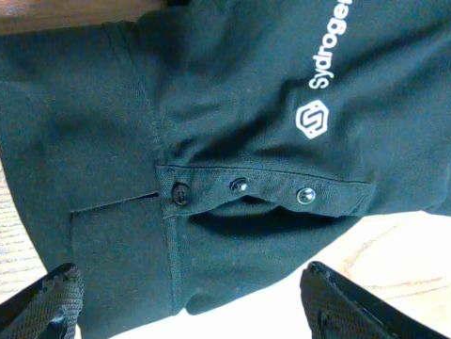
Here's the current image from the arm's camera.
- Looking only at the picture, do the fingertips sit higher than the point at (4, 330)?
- yes
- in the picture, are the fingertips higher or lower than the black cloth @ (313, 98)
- lower
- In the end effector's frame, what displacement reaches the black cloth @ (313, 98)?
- right: 7.5cm, up: 2.9cm, forward: 11.9cm
